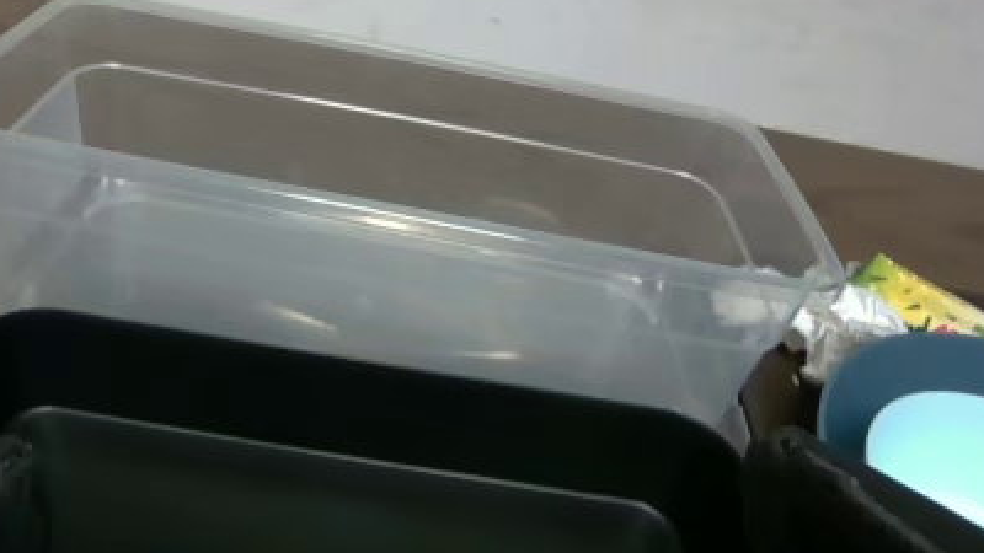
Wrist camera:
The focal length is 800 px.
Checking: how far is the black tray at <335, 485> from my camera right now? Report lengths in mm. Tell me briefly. 287 mm.
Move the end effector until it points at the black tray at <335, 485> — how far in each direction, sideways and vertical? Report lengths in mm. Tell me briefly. I'd say 20 mm to the left and 149 mm down.
